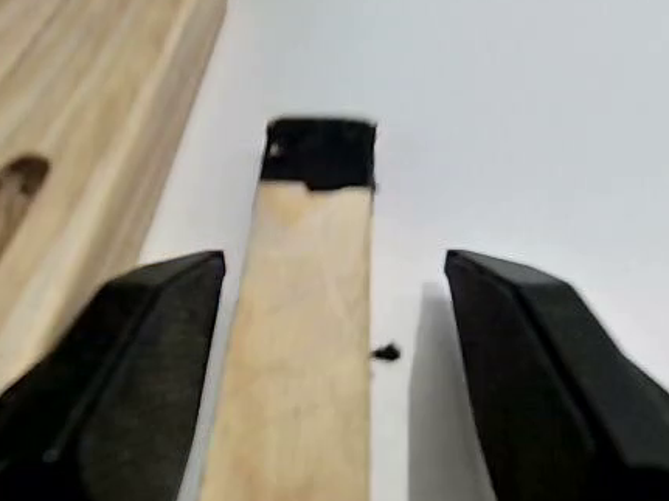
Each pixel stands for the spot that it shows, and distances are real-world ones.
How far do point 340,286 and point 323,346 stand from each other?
13mm

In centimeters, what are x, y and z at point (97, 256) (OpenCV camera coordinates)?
(-4.8, 0.1, 9.3)

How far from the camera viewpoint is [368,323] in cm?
8.7

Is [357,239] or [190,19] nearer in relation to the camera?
[357,239]

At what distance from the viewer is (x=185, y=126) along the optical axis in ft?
0.430

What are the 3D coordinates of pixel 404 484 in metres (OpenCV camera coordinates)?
(0.013, 0.043, 0.086)

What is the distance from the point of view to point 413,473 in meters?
0.087

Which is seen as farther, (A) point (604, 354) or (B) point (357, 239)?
(B) point (357, 239)

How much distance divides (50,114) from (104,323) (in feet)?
0.214

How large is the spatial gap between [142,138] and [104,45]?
34mm

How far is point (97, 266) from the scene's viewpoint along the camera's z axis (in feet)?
0.306

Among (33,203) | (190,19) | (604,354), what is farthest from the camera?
(190,19)

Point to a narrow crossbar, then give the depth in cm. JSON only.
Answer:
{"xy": [291, 383], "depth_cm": 8.1}

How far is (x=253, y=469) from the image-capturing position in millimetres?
74

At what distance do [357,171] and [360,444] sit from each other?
0.058m

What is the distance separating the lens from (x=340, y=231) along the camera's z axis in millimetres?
98

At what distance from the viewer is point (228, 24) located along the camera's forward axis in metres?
0.157

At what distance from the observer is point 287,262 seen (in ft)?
0.312
